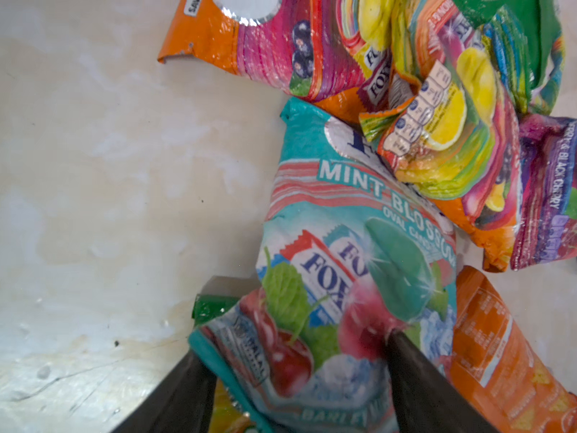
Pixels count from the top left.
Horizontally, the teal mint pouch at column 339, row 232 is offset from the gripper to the right.
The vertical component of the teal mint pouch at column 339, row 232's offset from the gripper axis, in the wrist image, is 4cm up.
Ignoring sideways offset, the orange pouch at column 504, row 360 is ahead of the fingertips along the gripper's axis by 3cm.
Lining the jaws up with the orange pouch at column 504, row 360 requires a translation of 12cm to the right and 6cm down.
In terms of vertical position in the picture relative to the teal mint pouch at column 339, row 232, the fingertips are further down.
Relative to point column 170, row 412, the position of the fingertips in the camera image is higher.
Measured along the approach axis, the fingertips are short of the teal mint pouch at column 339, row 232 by 2cm.
